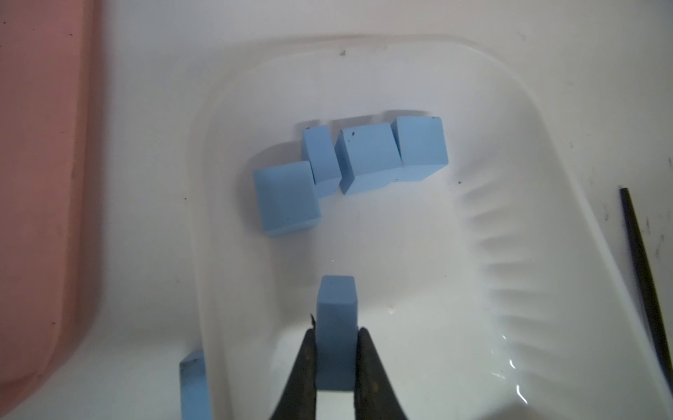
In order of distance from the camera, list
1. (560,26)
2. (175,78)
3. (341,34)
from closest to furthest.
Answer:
(175,78) → (341,34) → (560,26)

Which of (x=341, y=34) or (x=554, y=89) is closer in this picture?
(x=341, y=34)

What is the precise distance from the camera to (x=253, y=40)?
6.73 inches

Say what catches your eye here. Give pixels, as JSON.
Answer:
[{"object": "white tray", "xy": [509, 188]}]

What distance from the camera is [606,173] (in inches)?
7.90

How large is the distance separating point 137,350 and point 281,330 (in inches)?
2.86

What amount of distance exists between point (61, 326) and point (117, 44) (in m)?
0.158

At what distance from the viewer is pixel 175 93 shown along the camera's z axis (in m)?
0.152

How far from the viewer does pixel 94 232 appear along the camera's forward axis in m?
0.128

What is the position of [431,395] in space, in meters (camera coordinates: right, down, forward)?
(0.057, 0.105, 0.138)

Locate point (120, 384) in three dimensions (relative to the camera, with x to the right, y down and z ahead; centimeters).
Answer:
(-10.7, 8.3, 11.7)

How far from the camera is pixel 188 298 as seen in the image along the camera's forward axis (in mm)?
130

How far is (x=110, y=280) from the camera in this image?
0.125 meters

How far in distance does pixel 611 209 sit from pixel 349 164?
0.229 meters

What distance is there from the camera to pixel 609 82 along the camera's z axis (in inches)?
8.94

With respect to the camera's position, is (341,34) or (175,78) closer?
(175,78)

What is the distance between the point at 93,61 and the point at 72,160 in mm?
64

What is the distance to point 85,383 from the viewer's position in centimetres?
11.5
